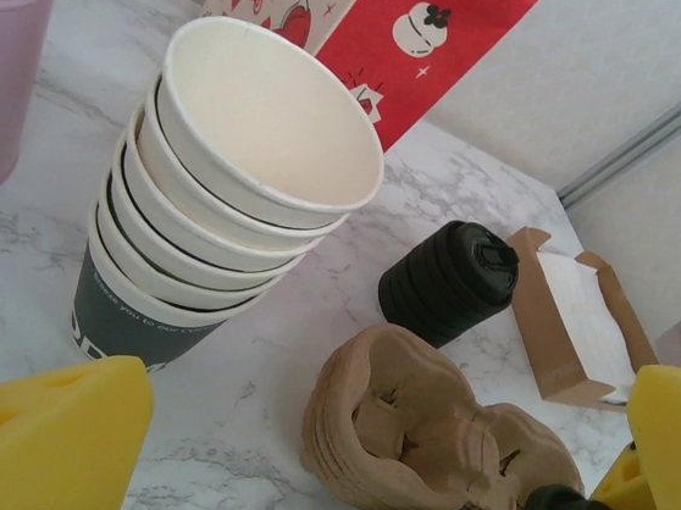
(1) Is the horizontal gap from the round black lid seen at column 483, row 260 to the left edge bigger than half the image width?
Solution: Yes
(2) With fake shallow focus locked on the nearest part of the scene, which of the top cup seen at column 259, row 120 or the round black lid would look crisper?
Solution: The top cup
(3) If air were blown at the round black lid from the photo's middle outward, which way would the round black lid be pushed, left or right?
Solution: Right
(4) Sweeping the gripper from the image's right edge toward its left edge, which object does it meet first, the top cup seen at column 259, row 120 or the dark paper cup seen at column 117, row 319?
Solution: The top cup
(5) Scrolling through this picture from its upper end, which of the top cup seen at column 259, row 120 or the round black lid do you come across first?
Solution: The top cup
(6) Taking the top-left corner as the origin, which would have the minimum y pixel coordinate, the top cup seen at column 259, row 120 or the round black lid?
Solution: The top cup
